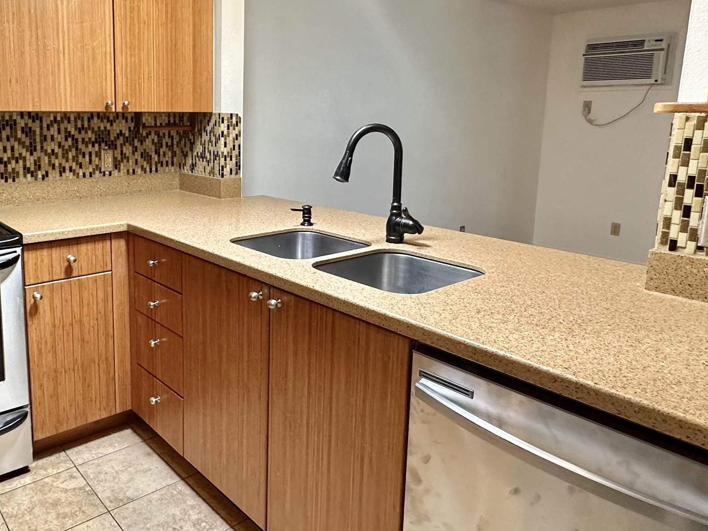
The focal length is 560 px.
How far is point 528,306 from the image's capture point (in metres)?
1.36

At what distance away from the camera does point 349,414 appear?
1397 millimetres

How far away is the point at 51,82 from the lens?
1.96m

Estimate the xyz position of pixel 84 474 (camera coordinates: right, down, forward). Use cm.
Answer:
(-101, 78, 199)

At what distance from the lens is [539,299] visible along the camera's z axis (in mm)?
1412

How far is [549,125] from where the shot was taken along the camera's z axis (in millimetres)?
6108

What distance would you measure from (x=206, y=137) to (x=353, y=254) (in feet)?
4.28

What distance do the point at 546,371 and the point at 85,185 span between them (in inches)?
85.7

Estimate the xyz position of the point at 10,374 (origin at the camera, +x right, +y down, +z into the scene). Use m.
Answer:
(-1.22, 0.39, 1.81)

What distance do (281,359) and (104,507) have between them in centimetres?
92

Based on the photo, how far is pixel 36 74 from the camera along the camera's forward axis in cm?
190

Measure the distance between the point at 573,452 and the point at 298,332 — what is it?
0.65 m

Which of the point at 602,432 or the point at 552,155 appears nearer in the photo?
the point at 602,432

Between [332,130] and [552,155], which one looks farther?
[552,155]

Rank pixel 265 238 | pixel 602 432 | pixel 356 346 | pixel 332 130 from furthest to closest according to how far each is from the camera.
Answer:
1. pixel 332 130
2. pixel 265 238
3. pixel 356 346
4. pixel 602 432

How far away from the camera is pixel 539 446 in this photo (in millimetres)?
1094

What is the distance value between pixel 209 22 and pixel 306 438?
195 cm

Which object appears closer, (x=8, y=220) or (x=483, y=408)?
(x=483, y=408)

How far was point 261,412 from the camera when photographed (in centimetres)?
164

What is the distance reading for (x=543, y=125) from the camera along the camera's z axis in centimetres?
614

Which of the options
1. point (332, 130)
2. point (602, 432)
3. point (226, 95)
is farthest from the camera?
point (332, 130)

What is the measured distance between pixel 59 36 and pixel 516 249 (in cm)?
186

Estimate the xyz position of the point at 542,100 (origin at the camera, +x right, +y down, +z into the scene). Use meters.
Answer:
(1.79, -1.71, 6.04)
